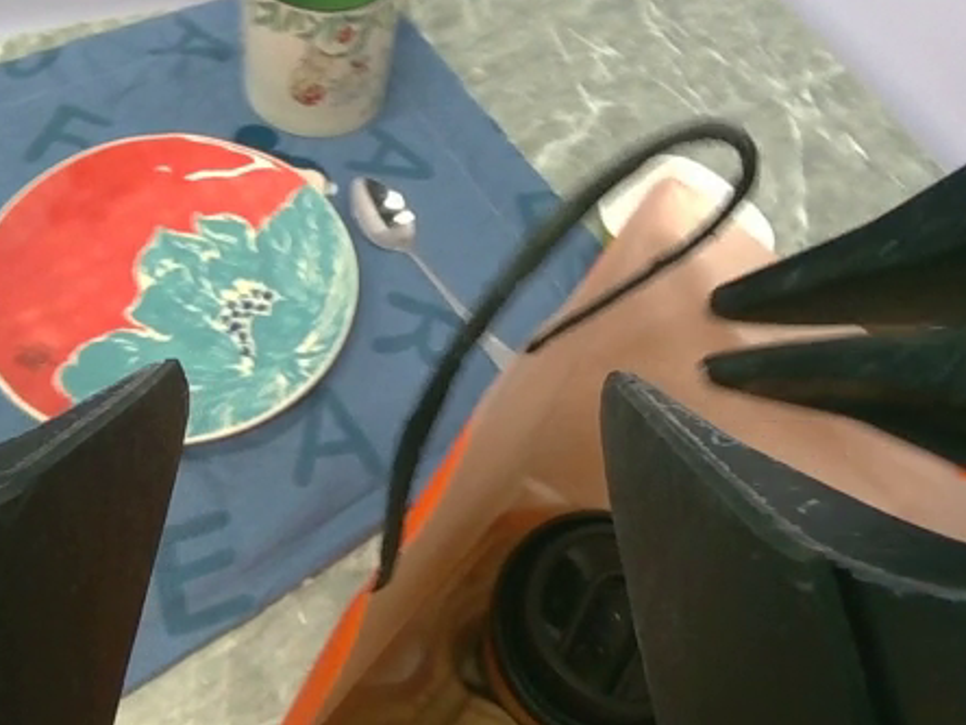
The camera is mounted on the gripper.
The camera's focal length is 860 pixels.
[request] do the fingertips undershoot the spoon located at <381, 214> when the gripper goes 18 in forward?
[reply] no
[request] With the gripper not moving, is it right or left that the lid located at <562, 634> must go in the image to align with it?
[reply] left
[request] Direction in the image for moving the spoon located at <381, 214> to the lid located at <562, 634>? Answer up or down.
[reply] down
